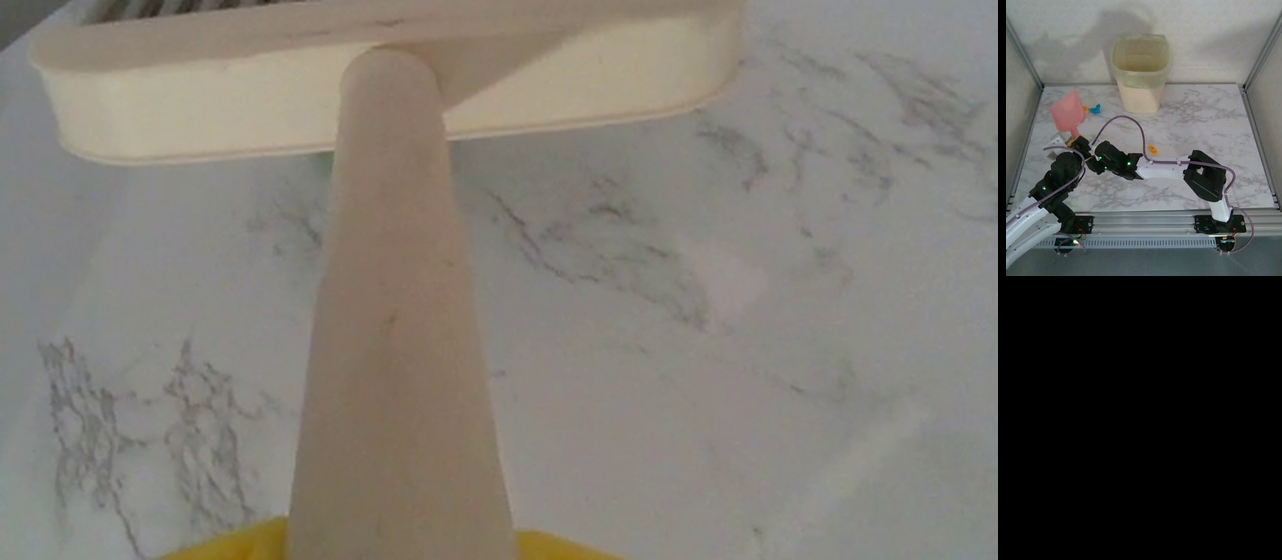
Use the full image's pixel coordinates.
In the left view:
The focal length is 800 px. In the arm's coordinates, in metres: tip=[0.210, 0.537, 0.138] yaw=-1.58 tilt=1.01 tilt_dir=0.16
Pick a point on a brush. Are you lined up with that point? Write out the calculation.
Brush: at (400, 55)
Spot straight below the gripper: (404, 554)
Offset right in the image ≈ -0.005 m
Offset up in the image ≈ 0.096 m
Image right, in the arm's axes = (cos(yaw), sin(yaw)) = (cos(-1.58), sin(-1.58)) = (-0.009, -1.000)
Image up, in the arm's axes = (-sin(yaw), cos(yaw)) = (1.000, -0.009)
Move = offset right × image right + offset up × image up = -0.005 × (-0.009, -1.000) + 0.096 × (1.000, -0.009) = (0.096, 0.004) m
Target = tip + move = (0.210, 0.537) + (0.096, 0.004) = (0.306, 0.541) m
Distance to move = √(0.096² + 0.004²) = 0.096 m
Lined up (within 0.02 m)? 0.096 ≥ 0.02, so no
